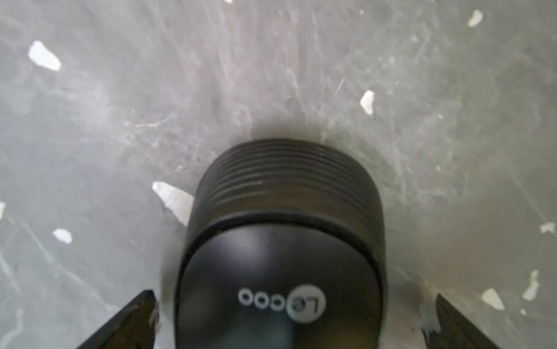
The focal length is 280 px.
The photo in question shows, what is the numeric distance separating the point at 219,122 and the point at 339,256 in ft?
0.170

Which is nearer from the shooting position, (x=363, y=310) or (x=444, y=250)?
(x=363, y=310)

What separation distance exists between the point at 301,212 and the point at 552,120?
0.284 feet

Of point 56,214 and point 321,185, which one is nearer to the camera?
point 321,185

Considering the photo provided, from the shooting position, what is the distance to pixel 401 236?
0.097 m

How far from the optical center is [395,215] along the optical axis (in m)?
0.095

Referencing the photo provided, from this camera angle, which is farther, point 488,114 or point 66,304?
point 66,304

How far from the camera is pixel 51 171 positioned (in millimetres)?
94

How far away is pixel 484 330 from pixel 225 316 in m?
0.096

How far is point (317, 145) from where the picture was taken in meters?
0.086

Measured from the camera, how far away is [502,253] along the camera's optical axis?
0.097 meters

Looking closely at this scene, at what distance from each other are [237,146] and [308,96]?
0.027 m

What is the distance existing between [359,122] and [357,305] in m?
0.049

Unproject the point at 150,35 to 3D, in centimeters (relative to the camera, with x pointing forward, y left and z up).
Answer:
(8.2, 4.0, 4.0)

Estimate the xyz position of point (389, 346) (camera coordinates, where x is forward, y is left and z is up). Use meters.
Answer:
(0.108, -0.041, -0.059)

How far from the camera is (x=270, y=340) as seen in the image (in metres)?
0.073

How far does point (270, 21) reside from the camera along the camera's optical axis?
0.264 feet

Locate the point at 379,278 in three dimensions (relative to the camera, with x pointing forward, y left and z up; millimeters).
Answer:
(74, -26, -24)

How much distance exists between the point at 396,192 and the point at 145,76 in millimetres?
89

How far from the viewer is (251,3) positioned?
0.079m

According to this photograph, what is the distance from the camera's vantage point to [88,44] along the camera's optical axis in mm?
84
